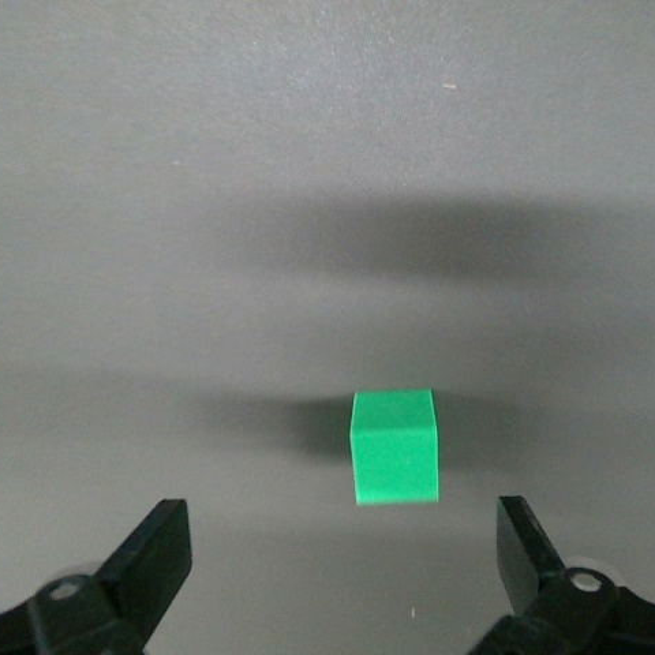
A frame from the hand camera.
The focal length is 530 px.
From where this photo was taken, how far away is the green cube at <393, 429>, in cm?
21.4
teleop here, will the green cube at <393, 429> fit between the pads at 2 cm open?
nope
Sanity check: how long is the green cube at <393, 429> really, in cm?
4.9
